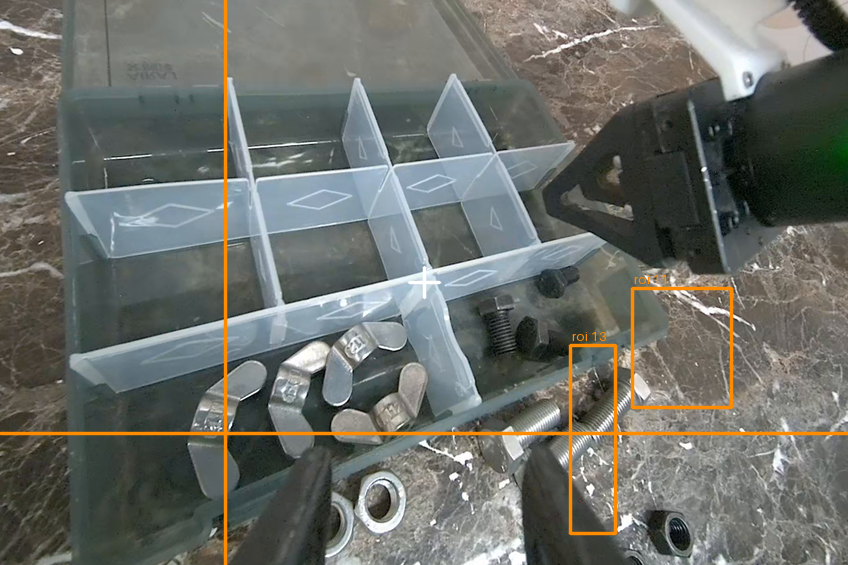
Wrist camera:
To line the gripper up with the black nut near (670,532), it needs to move 5.7 in to the right.
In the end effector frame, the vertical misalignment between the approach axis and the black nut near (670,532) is 6.8 in down.
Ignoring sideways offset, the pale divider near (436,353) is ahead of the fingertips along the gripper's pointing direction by 4.4 in.
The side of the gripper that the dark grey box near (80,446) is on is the left.
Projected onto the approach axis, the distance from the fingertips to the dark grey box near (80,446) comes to 1.7 in.
